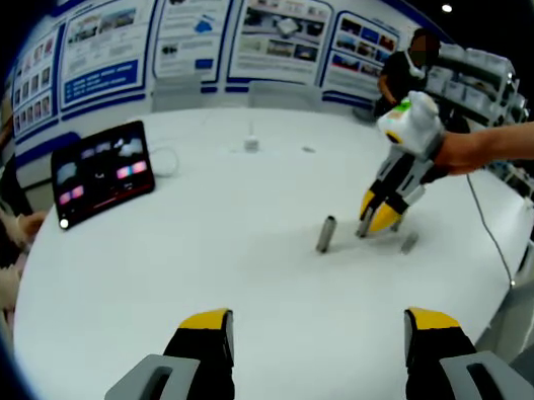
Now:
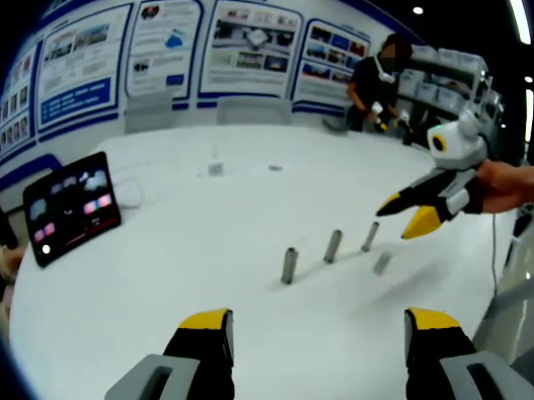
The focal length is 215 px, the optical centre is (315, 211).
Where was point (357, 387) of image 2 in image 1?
[382, 358]
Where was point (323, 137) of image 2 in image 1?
[353, 125]
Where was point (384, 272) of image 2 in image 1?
[410, 253]
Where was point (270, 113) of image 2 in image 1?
[300, 100]
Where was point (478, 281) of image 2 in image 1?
[495, 271]
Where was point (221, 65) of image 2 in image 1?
[251, 51]
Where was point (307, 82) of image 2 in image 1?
[336, 73]
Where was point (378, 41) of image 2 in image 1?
[407, 36]
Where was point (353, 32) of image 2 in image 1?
[382, 26]
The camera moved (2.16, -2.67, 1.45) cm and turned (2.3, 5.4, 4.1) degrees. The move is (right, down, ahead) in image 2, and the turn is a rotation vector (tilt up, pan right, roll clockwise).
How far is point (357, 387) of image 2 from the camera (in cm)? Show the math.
In image 1: (382, 358)
Lens distortion: too large to triangulate
Estimated depth ≈ 16.7 cm
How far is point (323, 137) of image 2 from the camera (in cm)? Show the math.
In image 1: (353, 125)
Lens distortion: too large to triangulate
Estimated depth ≈ 103.7 cm
